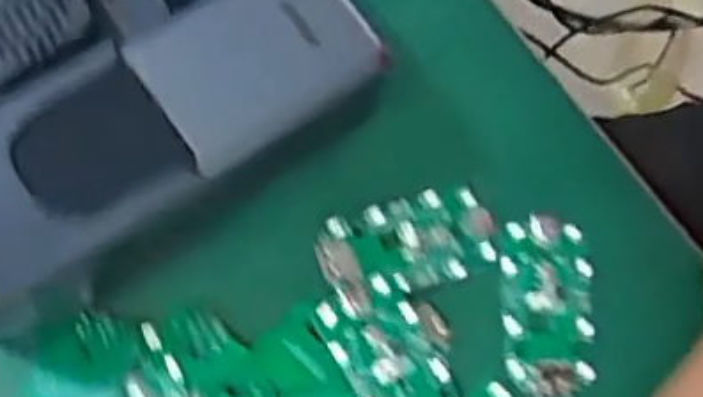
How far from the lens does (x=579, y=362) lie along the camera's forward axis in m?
0.356

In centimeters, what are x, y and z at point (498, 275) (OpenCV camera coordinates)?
(5.3, 2.8, 36.4)

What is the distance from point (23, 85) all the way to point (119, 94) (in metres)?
0.029

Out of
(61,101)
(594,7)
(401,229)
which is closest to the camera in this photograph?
(61,101)

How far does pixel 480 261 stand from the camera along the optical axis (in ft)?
1.197

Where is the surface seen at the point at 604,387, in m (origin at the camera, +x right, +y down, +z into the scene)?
(0.089, 0.067, 0.353)

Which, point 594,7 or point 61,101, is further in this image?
point 594,7

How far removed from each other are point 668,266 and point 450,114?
99mm

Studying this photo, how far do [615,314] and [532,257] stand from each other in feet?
0.119

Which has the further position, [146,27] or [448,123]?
[448,123]

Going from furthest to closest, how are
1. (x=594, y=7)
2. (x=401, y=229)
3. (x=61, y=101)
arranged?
(x=594, y=7), (x=401, y=229), (x=61, y=101)

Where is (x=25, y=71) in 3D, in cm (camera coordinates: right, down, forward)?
(-10.2, -4.0, 32.2)

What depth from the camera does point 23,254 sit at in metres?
0.303

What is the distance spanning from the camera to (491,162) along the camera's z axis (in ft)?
1.240

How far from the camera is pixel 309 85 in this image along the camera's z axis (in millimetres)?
331

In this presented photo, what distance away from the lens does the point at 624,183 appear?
381 millimetres

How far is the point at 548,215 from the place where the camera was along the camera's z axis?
1.232 feet

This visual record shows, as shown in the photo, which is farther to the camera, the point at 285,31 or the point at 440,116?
the point at 440,116

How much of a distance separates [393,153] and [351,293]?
5.9 cm

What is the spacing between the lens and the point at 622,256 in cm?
37.0

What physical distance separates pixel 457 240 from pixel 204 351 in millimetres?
98

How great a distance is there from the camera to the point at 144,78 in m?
0.325

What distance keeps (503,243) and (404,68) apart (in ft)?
0.251
